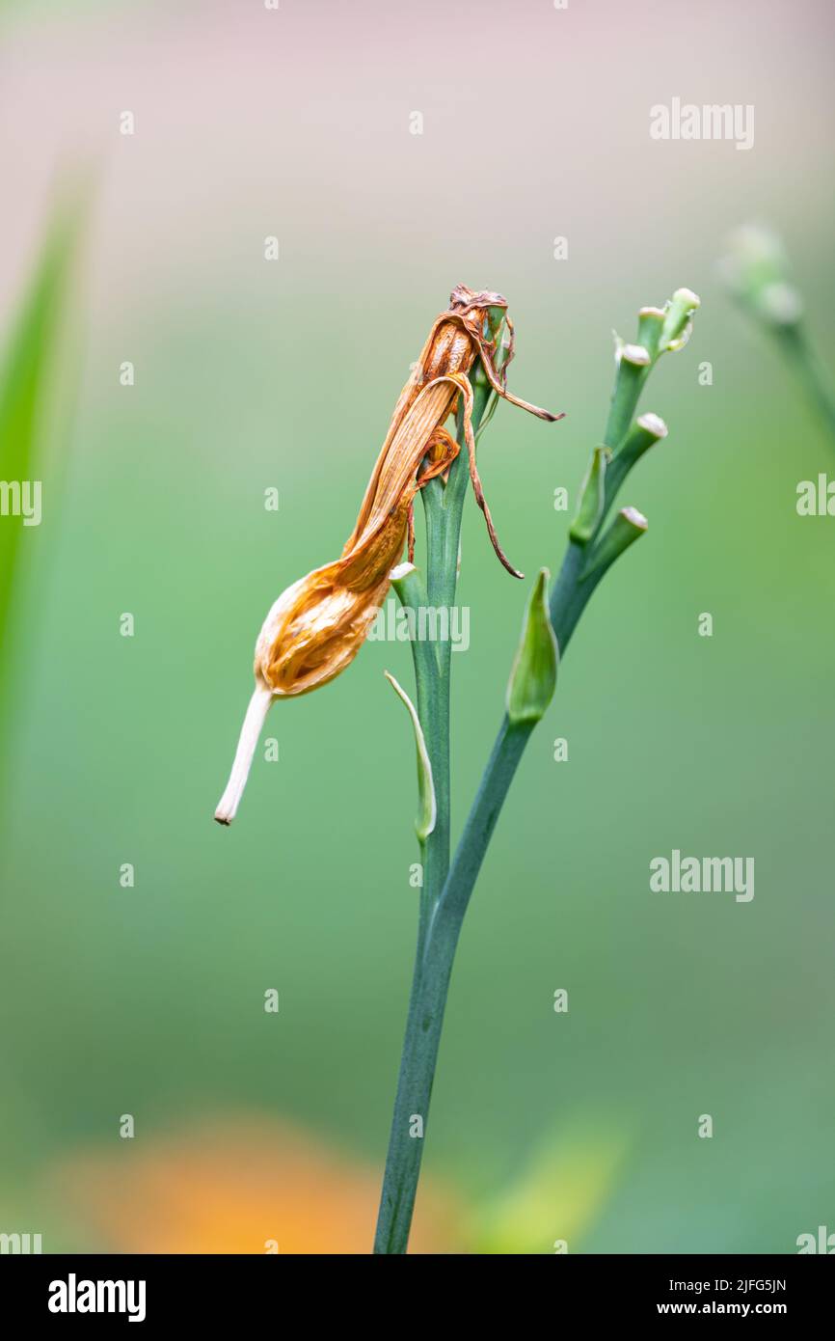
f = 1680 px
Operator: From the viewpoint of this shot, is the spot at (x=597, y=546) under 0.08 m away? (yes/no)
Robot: No
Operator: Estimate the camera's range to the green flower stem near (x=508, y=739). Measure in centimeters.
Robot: Looks like 17.7 cm.
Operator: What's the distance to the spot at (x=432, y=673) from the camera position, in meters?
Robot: 0.185 m, roughly.
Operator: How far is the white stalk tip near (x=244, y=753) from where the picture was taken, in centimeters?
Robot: 18.3 cm from the camera.
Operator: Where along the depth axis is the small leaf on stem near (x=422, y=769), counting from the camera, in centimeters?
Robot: It's 18.0 cm away.
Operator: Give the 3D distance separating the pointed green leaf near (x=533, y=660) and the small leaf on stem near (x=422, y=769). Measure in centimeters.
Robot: Estimated: 1.7 cm.
